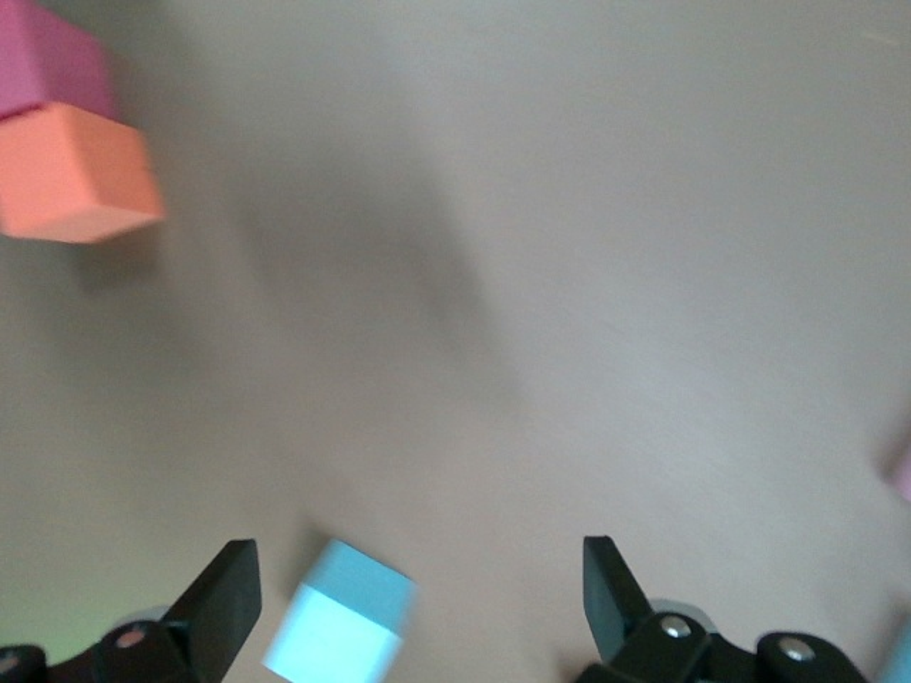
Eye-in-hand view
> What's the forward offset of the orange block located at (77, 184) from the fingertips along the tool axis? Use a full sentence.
In the gripper's forward direction, the gap from the tips to the orange block located at (77, 184) measures 16.3 cm.
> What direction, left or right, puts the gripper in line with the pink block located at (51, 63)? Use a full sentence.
Compared with the jaws, the pink block located at (51, 63) is off to the left.
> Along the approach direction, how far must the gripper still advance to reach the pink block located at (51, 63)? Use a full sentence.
Ignoring sideways offset, the pink block located at (51, 63) is ahead of the fingertips along the gripper's axis by 17.8 cm.
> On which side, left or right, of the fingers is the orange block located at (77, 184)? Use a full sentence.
To center on the orange block located at (77, 184), the arm must translate left.
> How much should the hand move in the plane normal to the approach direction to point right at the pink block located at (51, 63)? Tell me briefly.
Shift 22.2 cm left and 20.3 cm up.
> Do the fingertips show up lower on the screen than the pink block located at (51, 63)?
Yes.
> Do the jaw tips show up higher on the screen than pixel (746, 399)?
No.
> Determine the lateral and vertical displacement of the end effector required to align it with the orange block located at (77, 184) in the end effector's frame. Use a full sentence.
It's 20.3 cm left and 13.2 cm up in the gripper's frame.
